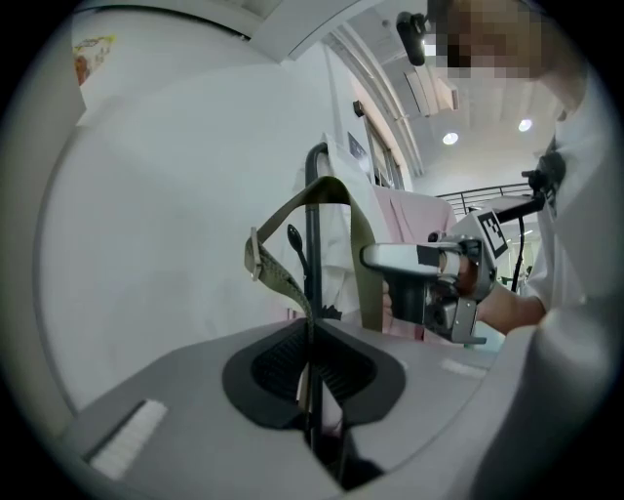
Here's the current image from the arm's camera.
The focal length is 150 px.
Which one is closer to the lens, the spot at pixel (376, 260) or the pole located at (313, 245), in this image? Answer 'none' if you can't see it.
the spot at pixel (376, 260)
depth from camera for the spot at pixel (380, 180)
around 206 cm
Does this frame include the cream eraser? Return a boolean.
false
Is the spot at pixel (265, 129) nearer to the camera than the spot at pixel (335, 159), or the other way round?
the spot at pixel (335, 159)
